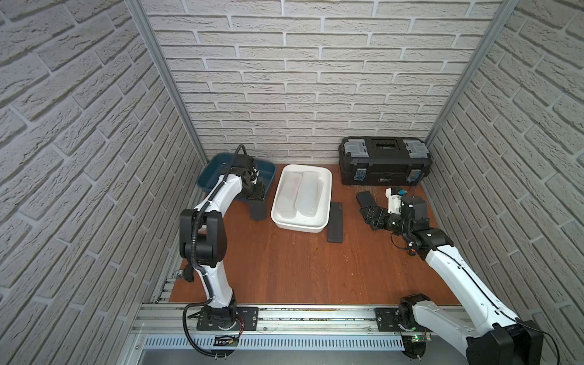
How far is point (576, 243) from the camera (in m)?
0.535
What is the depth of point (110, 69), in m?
0.627
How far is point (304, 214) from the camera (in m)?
1.007
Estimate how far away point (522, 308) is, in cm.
67.3
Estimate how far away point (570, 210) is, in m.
0.547
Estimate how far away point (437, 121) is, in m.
1.047
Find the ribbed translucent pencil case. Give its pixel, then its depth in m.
(309, 203), 0.971 m
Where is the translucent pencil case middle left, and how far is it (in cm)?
(288, 193), 99.5 cm
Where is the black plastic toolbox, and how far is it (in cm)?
(363, 161), 101.2 cm
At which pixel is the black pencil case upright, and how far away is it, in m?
(335, 228), 0.959 m
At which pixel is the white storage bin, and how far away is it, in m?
(318, 223), 0.980 m
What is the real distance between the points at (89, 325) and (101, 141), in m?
0.489
